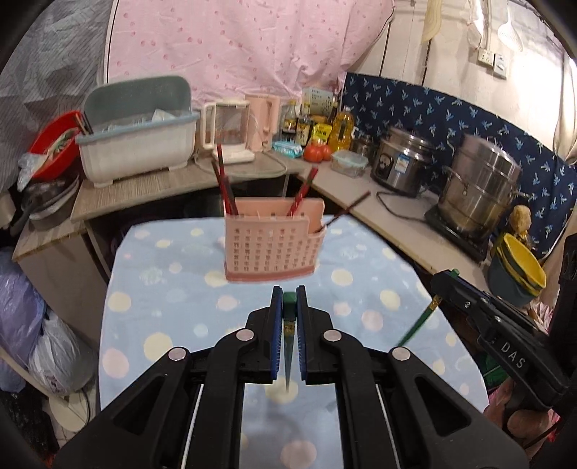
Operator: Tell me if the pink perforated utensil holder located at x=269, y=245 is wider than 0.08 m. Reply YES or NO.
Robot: YES.
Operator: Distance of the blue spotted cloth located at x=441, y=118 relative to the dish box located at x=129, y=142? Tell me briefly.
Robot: Approximately 1.242 m.
